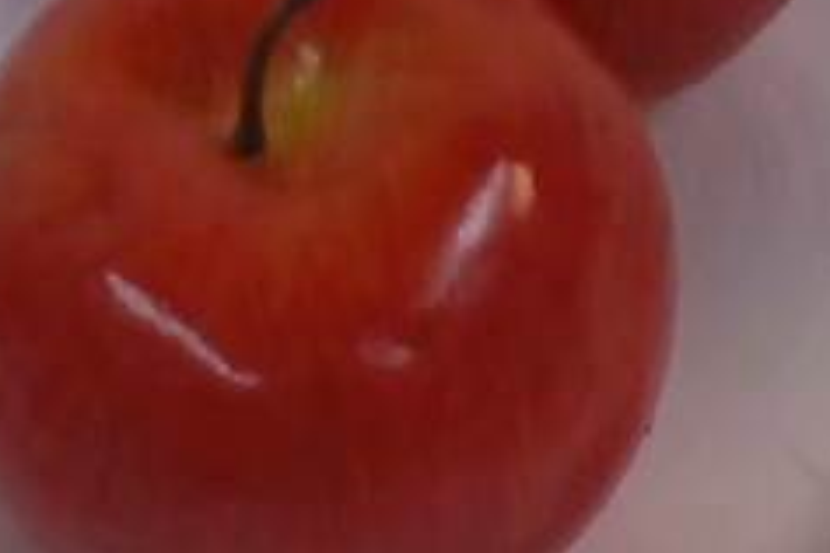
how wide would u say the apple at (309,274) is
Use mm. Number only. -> 80
